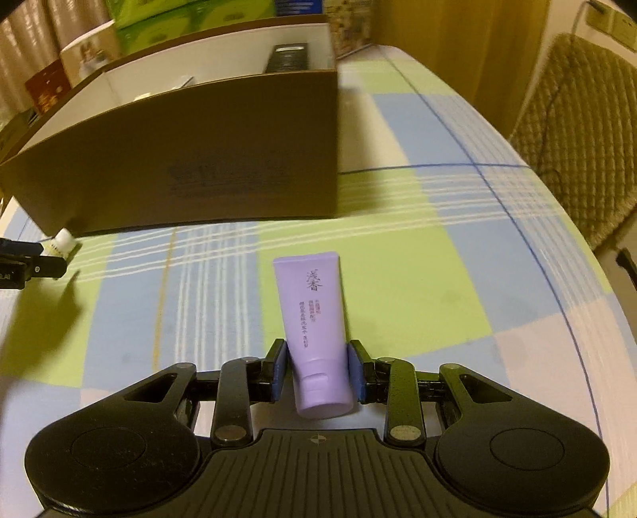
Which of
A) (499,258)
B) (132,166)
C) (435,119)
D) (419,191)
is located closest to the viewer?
(132,166)

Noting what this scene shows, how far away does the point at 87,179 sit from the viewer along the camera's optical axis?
181 mm

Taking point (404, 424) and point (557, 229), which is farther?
point (557, 229)

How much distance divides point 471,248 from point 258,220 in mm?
171

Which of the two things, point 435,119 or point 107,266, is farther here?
point 435,119

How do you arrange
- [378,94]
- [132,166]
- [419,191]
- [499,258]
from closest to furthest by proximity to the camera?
1. [132,166]
2. [499,258]
3. [419,191]
4. [378,94]

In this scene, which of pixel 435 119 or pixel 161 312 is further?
pixel 435 119

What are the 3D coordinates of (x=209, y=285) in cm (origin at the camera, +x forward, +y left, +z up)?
(20.4, 7.8, -0.7)

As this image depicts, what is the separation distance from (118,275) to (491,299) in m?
0.294

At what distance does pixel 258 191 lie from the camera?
0.679ft

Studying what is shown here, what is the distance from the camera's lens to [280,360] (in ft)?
0.387

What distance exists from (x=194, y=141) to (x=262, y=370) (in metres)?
0.149

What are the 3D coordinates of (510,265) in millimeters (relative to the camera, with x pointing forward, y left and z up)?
(200, -153, 8)

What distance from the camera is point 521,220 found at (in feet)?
0.740

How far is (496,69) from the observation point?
1.831 ft

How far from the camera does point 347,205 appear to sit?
239mm

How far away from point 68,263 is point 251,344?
22.6 centimetres

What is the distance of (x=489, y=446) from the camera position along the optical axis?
0.047 m

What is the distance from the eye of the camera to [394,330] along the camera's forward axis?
0.587 feet

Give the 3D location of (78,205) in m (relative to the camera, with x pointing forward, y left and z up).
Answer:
(0.204, 0.221, 0.065)

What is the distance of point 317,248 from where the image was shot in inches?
8.52

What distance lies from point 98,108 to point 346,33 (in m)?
0.442

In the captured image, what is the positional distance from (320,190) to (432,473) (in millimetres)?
192
